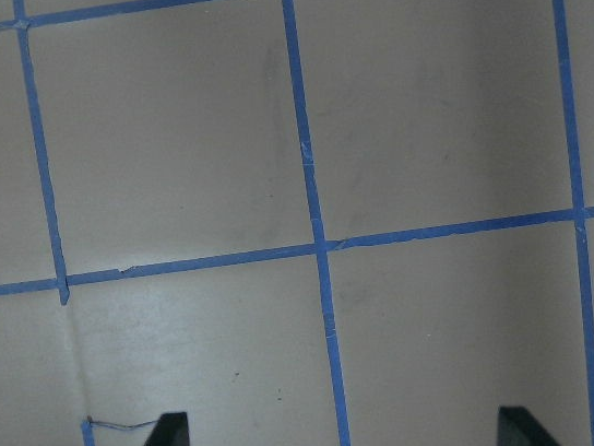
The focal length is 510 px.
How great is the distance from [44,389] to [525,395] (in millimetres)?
462

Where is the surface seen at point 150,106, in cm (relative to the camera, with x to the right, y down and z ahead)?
(-13.4, -10.6, 47.1)

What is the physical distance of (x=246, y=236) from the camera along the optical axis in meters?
0.474

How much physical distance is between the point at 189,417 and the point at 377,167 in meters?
0.297

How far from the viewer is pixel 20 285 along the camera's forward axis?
1.589 feet

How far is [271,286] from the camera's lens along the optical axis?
476 mm

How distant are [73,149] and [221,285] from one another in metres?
0.186

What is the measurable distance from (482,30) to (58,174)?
408 mm

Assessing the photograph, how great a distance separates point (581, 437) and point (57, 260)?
525mm

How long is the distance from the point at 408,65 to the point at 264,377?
31.9 cm

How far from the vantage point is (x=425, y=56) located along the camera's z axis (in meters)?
0.459

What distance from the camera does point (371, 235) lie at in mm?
470

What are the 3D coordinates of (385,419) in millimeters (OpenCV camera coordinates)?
(85, 187, 479)

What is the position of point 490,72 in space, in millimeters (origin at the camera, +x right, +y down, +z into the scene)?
(174, -135, 458)

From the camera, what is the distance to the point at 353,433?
0.481 metres

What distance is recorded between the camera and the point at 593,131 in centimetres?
45.7

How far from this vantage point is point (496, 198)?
46.4 centimetres

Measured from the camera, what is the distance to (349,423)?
48.1 cm
